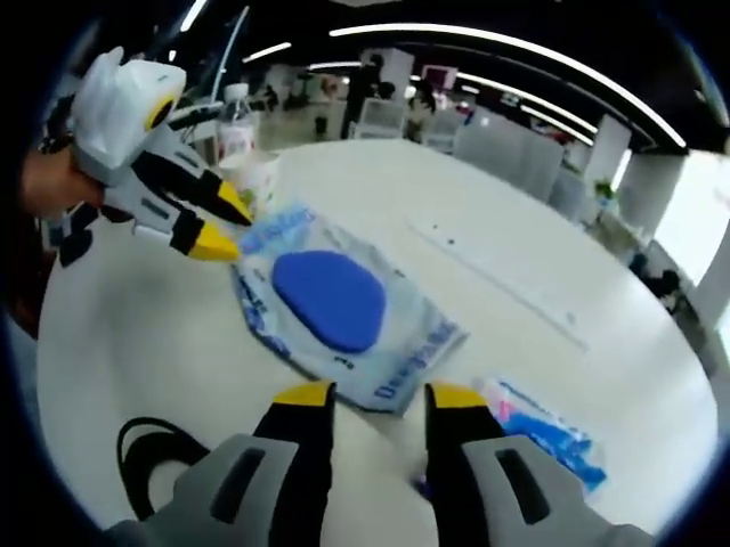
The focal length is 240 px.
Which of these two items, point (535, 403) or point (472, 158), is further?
point (472, 158)

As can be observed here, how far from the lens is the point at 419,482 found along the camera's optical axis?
4.20 inches

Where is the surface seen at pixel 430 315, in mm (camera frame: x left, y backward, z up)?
(-46, -197, -31)

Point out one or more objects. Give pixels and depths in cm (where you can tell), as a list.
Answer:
- water bottle (236, 125)
- black cable coil (148, 462)
- small blue-and-white packet (548, 427): 12.4 cm
- long white power strip (502, 285): 26.2 cm
- paper cup (257, 177): 22.2 cm

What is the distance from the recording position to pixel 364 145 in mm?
665

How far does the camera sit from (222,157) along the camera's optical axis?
25.4 centimetres

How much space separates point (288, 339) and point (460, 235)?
0.892ft

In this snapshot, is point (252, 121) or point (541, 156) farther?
point (541, 156)

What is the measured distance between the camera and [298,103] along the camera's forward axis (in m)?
3.873

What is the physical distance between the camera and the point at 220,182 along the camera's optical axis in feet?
0.555

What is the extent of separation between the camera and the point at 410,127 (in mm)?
2239

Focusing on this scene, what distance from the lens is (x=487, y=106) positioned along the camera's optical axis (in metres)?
2.250

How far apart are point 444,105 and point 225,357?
3.485 meters

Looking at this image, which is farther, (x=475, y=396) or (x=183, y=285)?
(x=183, y=285)

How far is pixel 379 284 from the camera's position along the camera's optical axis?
0.685 ft

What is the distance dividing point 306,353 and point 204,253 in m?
0.104

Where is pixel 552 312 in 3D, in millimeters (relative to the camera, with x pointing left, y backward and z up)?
(-221, -242, -44)

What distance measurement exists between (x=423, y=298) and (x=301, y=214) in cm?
15.3
